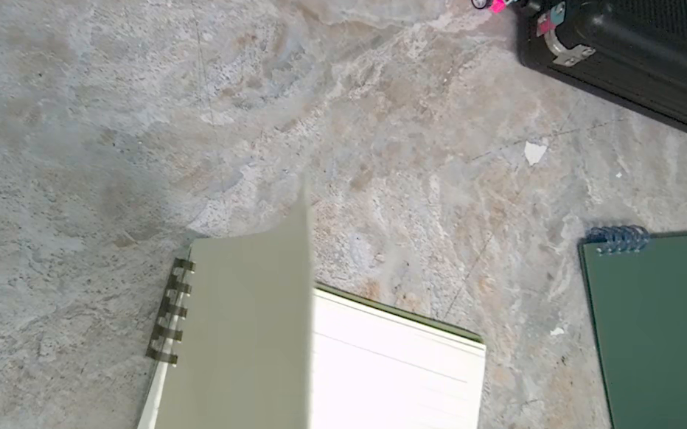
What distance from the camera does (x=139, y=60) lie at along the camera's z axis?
24.8 cm

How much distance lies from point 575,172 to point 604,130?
0.05 metres

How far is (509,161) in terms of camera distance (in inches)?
13.58

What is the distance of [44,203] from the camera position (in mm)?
216

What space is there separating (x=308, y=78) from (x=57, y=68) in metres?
0.13

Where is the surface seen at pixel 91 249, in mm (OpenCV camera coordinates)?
(-118, 16, 221)

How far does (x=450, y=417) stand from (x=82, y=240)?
0.707ft

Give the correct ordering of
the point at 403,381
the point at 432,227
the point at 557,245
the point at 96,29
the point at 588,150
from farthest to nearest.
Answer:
the point at 588,150, the point at 557,245, the point at 432,227, the point at 403,381, the point at 96,29

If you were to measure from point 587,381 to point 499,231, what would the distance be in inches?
4.25

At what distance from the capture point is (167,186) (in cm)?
24.3

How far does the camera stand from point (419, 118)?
319 mm

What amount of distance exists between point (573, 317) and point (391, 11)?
0.22 meters

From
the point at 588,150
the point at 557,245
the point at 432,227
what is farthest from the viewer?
the point at 588,150

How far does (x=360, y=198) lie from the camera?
0.951 feet

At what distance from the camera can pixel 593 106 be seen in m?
0.39

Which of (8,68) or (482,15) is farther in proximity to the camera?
(482,15)

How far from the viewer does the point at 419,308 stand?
0.29 metres

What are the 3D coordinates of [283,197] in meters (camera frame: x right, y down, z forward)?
(-0.034, -0.009, 0.269)

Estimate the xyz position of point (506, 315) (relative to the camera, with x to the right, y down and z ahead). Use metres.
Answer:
(0.099, 0.059, 0.322)

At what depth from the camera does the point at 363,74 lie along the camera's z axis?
306 mm

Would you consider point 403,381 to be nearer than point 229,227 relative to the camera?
No

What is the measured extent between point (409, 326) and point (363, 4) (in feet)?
0.62

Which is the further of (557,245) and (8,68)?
(557,245)
